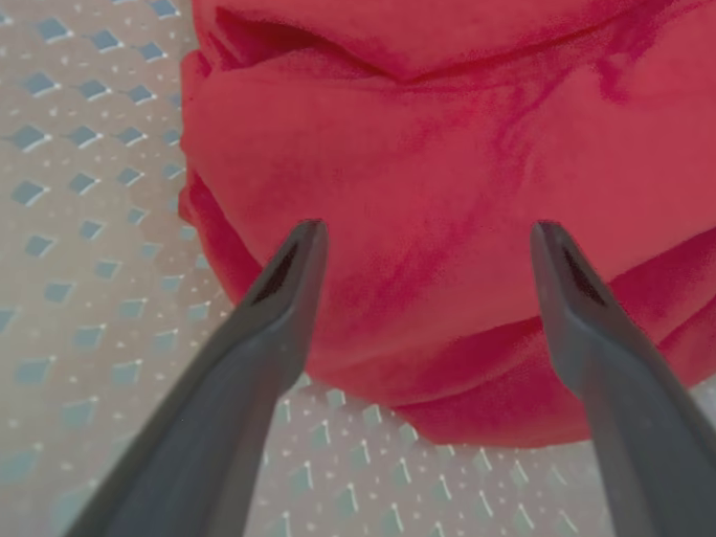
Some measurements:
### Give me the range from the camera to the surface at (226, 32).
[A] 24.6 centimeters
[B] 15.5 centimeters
[B] 15.5 centimeters

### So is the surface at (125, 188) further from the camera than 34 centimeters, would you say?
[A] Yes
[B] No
[B] No

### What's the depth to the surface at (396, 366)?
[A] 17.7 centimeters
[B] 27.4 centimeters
[A] 17.7 centimeters

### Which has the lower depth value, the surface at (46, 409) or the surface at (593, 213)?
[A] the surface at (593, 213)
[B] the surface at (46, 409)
[B] the surface at (46, 409)

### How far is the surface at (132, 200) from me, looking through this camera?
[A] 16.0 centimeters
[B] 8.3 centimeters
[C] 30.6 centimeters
[A] 16.0 centimeters

